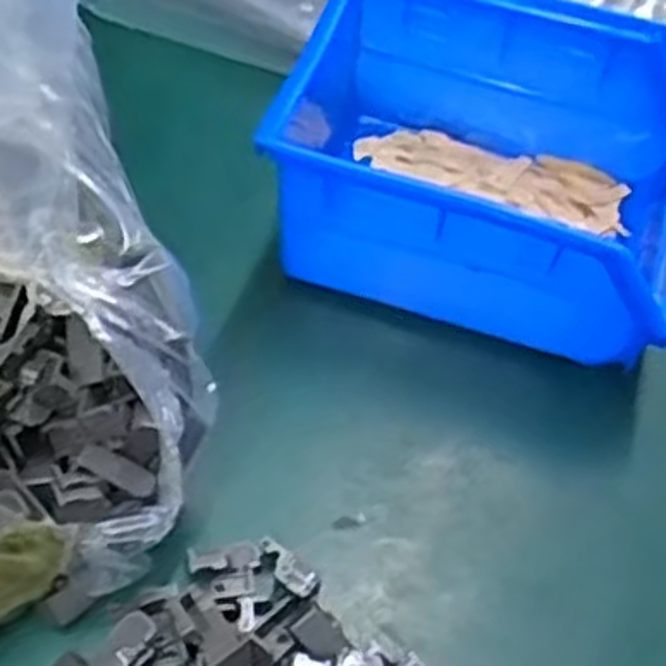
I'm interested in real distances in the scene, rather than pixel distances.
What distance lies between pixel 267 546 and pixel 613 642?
10.6 centimetres

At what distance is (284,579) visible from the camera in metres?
0.304

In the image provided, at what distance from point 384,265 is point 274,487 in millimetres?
82

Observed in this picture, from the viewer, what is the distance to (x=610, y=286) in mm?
315

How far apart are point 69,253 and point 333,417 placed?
0.380 feet

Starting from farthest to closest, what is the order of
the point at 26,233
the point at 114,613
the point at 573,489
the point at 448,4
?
1. the point at 448,4
2. the point at 573,489
3. the point at 114,613
4. the point at 26,233

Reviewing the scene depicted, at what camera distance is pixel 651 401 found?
0.359 m

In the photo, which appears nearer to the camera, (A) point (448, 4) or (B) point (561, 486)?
(B) point (561, 486)

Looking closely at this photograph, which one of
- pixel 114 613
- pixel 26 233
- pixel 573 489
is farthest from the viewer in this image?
pixel 573 489

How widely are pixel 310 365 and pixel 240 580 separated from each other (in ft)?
0.281

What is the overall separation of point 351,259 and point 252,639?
0.433 feet

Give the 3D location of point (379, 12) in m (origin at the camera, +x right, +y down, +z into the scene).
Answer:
(0.017, -0.116, 0.389)

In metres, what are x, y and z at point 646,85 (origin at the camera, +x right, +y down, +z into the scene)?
(0.111, -0.088, 0.378)

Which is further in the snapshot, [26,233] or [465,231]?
[465,231]

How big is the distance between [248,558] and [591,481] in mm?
116

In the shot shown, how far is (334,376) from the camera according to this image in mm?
362

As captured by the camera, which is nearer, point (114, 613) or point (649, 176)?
point (114, 613)

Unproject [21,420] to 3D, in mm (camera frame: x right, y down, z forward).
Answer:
(-83, 23, 279)

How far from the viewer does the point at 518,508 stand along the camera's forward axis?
33.2 centimetres

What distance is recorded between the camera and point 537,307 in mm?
341

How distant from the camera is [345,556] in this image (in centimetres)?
32.1

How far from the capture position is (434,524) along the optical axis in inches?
12.94

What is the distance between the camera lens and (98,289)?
27.2 centimetres
